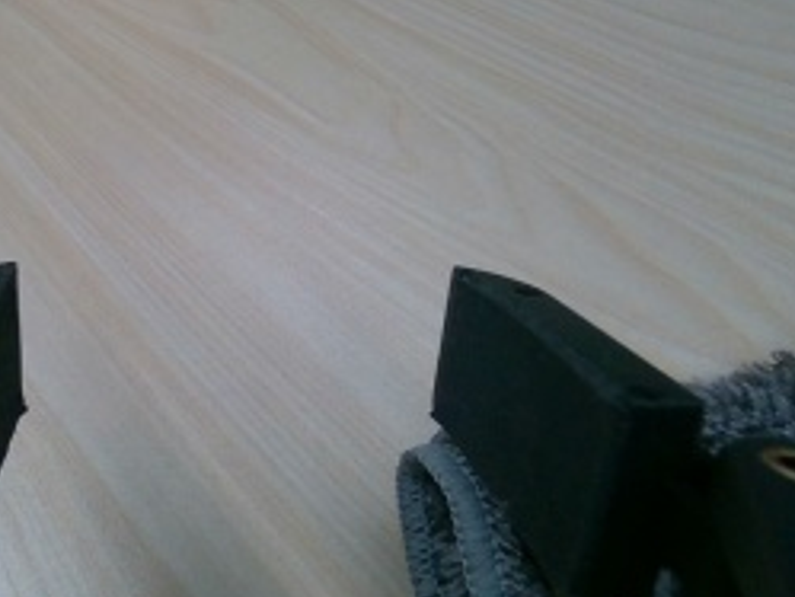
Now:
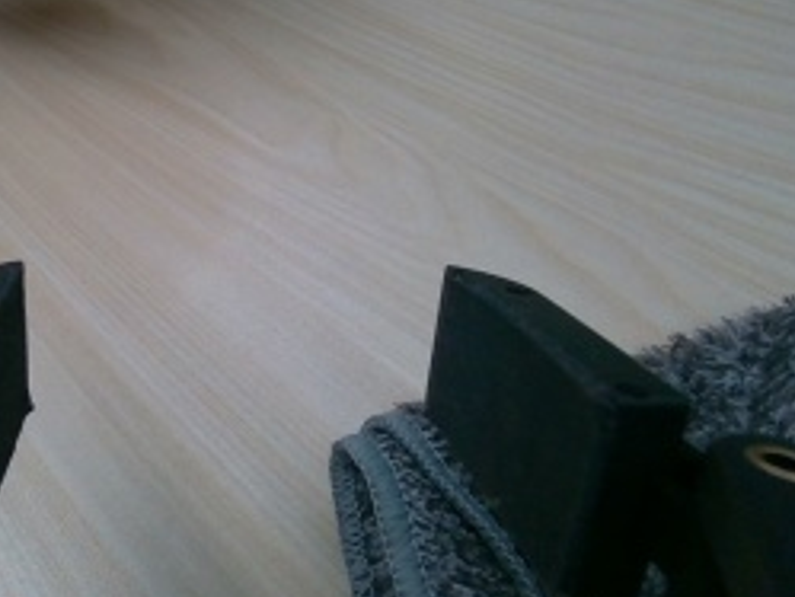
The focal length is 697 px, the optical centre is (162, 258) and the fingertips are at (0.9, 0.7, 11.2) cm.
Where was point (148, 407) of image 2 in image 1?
[194, 398]
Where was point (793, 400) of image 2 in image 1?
out of view
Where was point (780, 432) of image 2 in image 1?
out of view
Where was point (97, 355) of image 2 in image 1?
[139, 340]
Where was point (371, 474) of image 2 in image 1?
[452, 491]
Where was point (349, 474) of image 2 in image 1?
[418, 485]
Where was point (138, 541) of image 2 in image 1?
[184, 542]
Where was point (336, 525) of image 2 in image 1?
[400, 538]
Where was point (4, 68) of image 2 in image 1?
[42, 28]
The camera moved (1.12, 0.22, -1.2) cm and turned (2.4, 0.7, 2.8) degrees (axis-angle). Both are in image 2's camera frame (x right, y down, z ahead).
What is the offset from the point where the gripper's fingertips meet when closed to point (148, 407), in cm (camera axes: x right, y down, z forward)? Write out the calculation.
Match in image 1: (194, 398)
Lens distortion: small
With the camera's turn undone = (194, 398) rotated by (-2.4, -0.7, -2.8) degrees = (193, 427)
Disparity in x = 193 − 148 = 45 px
Pixels from centre = 193 − 162 = 31 px
Depth = (focal length × move right − pixels from centre × move ahead) ÷ disparity = (697 × 1.12 − 31 × (-1.2)) ÷ 45 = (780.64 − (-37.2)) ÷ 45 = 817.84 ÷ 45 = 18.2 cm
Right of the camera = (x − centre x) × depth ÷ focal length = (148 − 162) × 18.2 ÷ 697 = -0.4 cm
Down from the camera = (y − centre y) × depth ÷ focal length = (407 − 258) × 18.2 ÷ 697 = 3.9 cm
From the fingertips = (right, down, depth) − fingertips = (-0.4, 3.9, 18.2) − (0.9, 0.7, 11.2) = (-1.3, 3.2, 7.0) cm
Between the fingers? no
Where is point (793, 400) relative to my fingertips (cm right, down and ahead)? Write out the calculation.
Match in image 1: out of view, so can't triangulate
Depth ≈ 12.7 cm
Right of the camera = (x − centre x) × depth ÷ focal length = (793 − 162) × 12.7 ÷ 697 = 11.5 cm
Down from the camera = (y − centre y) × depth ÷ focal length = (400 − 258) × 12.7 ÷ 697 = 2.6 cm
From the fingertips = (right, down, depth) − fingertips = (11.5, 2.6, 12.7) − (0.9, 0.7, 11.2) = (10.6, 1.9, 1.5) cm
Between the fingers? no
